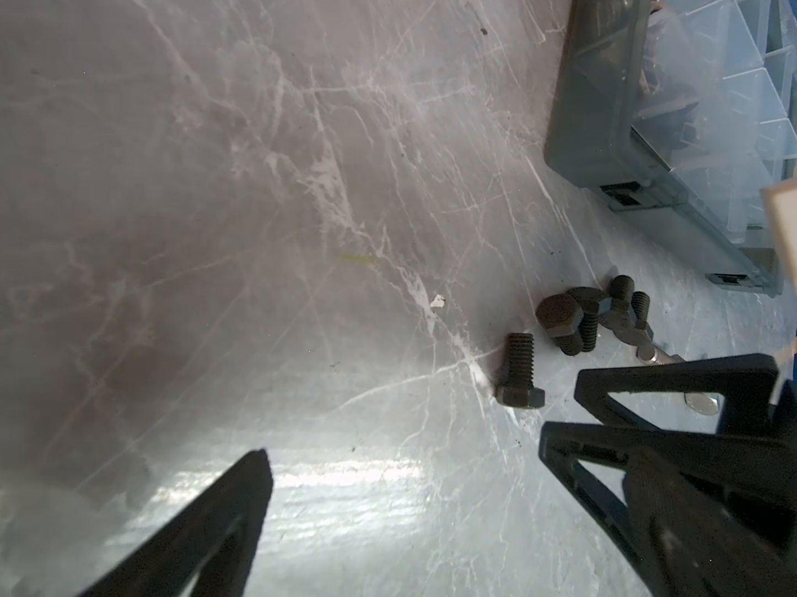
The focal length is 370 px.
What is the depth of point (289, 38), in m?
0.130
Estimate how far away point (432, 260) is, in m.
0.168
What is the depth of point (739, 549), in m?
0.063
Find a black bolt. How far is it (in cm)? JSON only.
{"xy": [560, 313], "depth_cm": 20.1}
